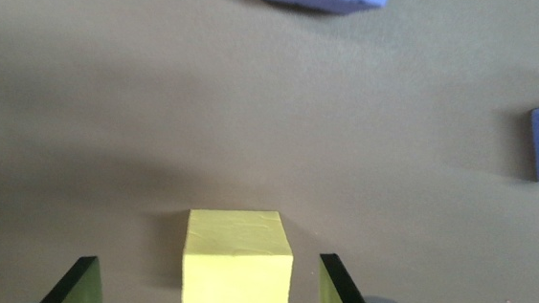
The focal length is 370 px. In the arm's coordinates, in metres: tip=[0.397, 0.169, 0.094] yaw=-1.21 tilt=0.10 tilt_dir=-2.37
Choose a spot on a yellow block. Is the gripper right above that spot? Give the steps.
Yellow block: pixel (237, 252)
Where the gripper would land: (212, 180)
Gap right in the picture ≈ 0.014 m
Gap up in the picture ≈ -0.025 m
Picture right, in the arm's axes = (cos(yaw), sin(yaw)) = (cos(-1.21), sin(-1.21)) = (0.353, -0.936)
Picture up, in the arm's axes = (-sin(yaw), cos(yaw)) = (0.936, 0.353)
Move = gap right · picture right + gap up · picture up = 0.014 · (0.353, -0.936) + (-0.025) · (0.936, 0.353) = (-0.018, -0.022) m
Target = tip + move = (0.397, 0.169) + (-0.018, -0.022) = (0.379, 0.147) m
Length of the move = √((-0.018)² + (-0.022)²) = 0.028 m
Lined up (within 0.02 m)? 0.028 ≥ 0.02, so no
